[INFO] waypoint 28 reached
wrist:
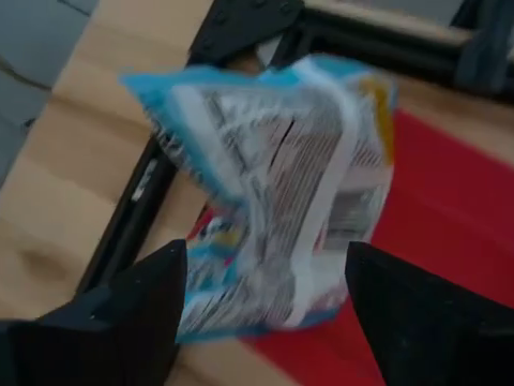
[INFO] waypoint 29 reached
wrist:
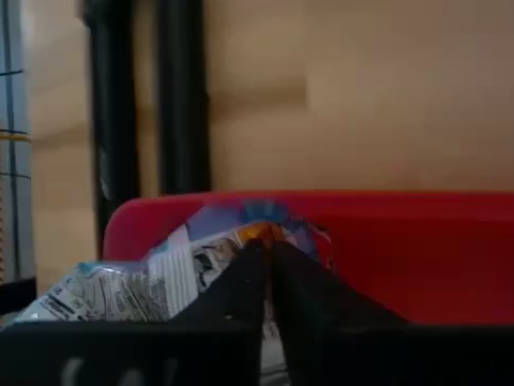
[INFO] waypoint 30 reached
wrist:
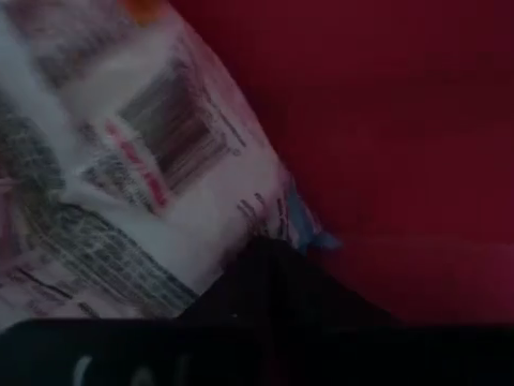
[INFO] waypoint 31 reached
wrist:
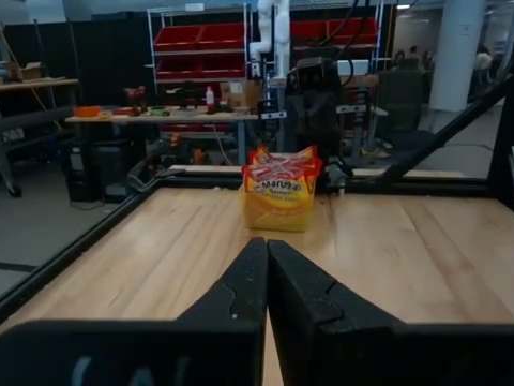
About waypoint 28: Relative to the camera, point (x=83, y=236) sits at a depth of 23 centimeters.
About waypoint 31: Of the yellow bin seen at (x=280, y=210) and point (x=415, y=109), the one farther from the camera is point (x=415, y=109).
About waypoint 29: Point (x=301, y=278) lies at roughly 8 centimeters from the camera.
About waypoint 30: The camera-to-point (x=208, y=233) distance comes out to 10 centimeters.
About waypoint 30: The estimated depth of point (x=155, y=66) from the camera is 10 centimeters.
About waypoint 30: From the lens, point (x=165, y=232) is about 10 centimeters away.
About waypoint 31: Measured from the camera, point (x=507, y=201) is 73 centimeters away.
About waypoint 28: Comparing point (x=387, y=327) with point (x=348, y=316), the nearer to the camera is point (x=387, y=327).
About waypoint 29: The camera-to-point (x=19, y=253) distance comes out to 183 centimeters.
